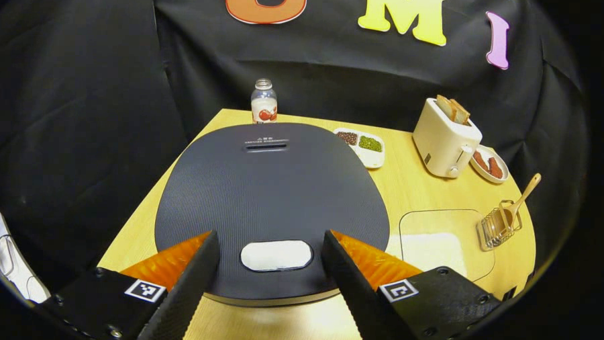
Q1. Length of the straight line joining the spot at column 151, row 146 and the spot at column 458, row 201 (metres)? Roughly is fine. Answer in JSON.
A1. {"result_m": 1.02}

Q2. Could you estimate how far the spot at column 419, row 104 is from the camera (metres)? Roughly is fine. Answer in JSON.
A2. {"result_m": 0.69}

Q3. What distance is the spot at column 449, row 122 from the camera at (metres)? Roughly is fine. Answer in JSON.
A3. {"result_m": 0.41}

Q4. Is the distance from the camera to the spot at column 319, row 93 smaller than the distance from the camera to the spot at column 270, row 13? Answer in JSON.
A4. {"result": false}

Q5. Let me know the depth of the spot at column 458, row 201. In metres, please. Roughly is fine. Answer in JSON.
A5. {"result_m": 0.43}

Q6. need distance the spot at column 419, row 104 to the spot at column 449, row 122
In metres, please. Roughly is fine. Answer in JSON.
A6. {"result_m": 0.33}

Q7. Report the depth value at the spot at column 151, row 146. In metres, please. Roughly is fine. Answer in JSON.
A7. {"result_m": 0.67}

Q8. Find the real distance, not the image one, between the spot at column 319, row 93 and the spot at column 409, row 245. In metres, please. Roughly is fine. Answer in JSON.
A8. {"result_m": 0.58}

